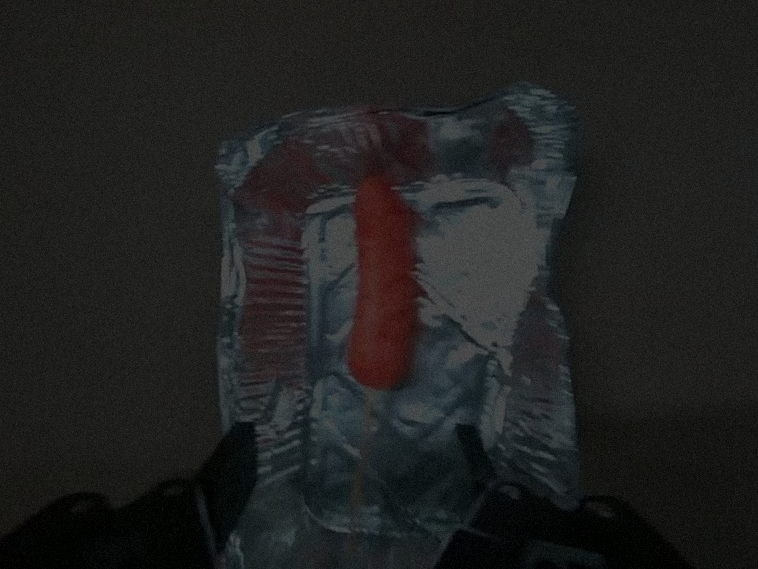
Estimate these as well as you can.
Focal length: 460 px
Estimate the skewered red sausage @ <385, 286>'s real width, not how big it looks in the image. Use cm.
Around 2.8 centimeters
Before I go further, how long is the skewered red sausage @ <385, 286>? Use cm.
Around 10.0 centimeters
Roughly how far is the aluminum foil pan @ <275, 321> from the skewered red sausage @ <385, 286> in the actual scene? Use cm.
Around 5.6 centimeters
